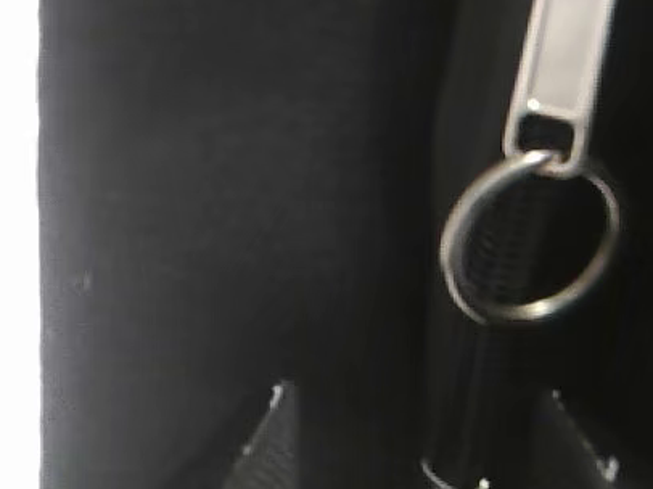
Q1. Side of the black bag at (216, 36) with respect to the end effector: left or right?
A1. left

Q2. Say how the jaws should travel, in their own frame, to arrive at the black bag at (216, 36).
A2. 0.032 meters left, then 0.056 meters up, then 0.031 meters forward

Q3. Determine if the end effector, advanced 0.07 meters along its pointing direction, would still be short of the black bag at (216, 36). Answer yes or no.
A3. no

